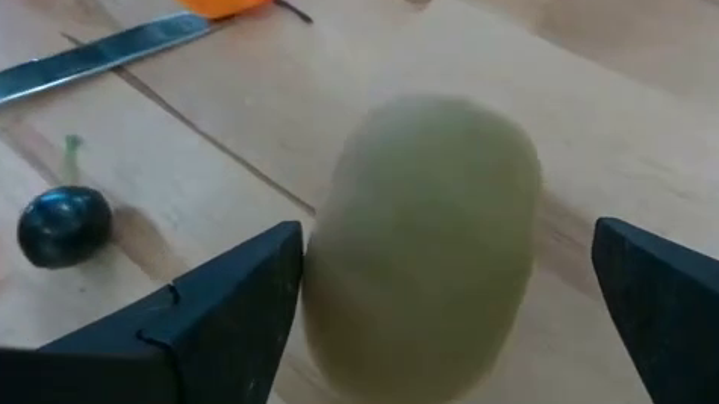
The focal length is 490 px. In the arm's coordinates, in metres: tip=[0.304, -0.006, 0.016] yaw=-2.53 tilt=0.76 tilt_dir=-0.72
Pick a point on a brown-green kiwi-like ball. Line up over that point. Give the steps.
Brown-green kiwi-like ball: pixel (424, 197)
Spot straight below the gripper: (460, 247)
Gap right in the image ~ -0.004 m
Gap up in the image ~ 0.006 m
Image right, in the arm's axes = (cos(yaw), sin(yaw)) = (cos(-2.53), sin(-2.53)) = (-0.819, -0.574)
Image up, in the arm's axes = (-sin(yaw), cos(yaw)) = (0.574, -0.819)
Move = gap right * image right + gap up * image up = -0.004 * (-0.819, -0.574) + 0.006 * (0.574, -0.819) = (0.007, -0.003) m
Target = tip + move = (0.304, -0.006) + (0.007, -0.003) = (0.311, -0.009) m
Length of the move = sqrt(0.007**2 + (-0.003)**2) = 0.008 m
Already lined up (within 0.02 m)? 0.008 < 0.02, so yes
